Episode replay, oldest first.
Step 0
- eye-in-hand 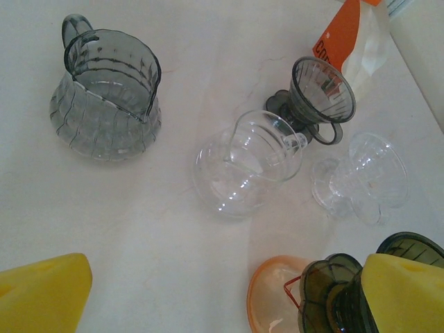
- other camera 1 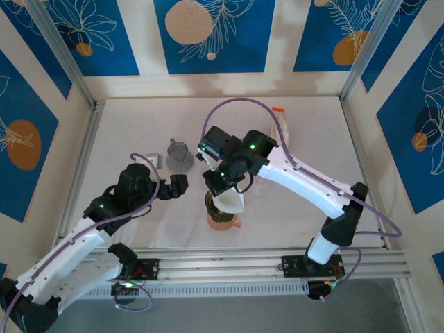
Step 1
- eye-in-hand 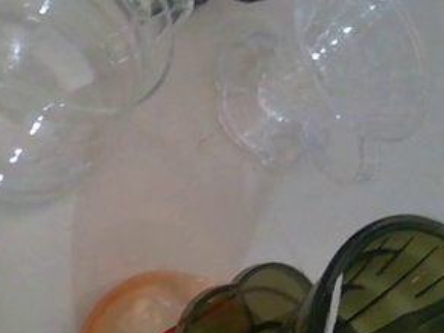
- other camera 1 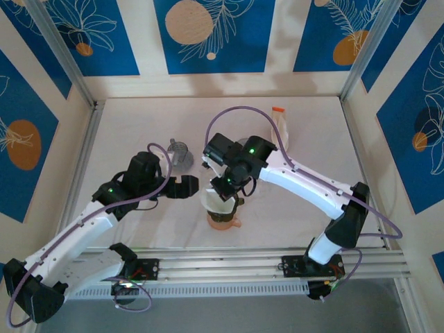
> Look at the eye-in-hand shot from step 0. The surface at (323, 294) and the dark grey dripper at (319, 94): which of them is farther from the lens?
the dark grey dripper at (319, 94)
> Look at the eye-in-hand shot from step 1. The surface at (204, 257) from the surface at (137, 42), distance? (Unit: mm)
about 131 mm
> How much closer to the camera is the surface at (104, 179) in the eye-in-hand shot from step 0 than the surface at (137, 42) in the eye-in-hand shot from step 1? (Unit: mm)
66 mm
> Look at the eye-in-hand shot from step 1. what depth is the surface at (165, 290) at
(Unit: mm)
about 317 mm
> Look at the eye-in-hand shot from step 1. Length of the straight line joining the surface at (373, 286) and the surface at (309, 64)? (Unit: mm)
about 134 mm
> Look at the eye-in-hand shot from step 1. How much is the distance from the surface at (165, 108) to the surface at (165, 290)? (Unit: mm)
about 107 mm
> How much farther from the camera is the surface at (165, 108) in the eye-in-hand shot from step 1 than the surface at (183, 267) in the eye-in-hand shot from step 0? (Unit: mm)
72 mm
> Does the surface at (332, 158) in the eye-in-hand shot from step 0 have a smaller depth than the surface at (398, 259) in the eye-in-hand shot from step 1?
no
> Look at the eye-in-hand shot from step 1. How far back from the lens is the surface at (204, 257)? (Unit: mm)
about 342 mm
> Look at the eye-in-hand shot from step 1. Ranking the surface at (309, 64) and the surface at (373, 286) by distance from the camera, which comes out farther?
the surface at (309, 64)
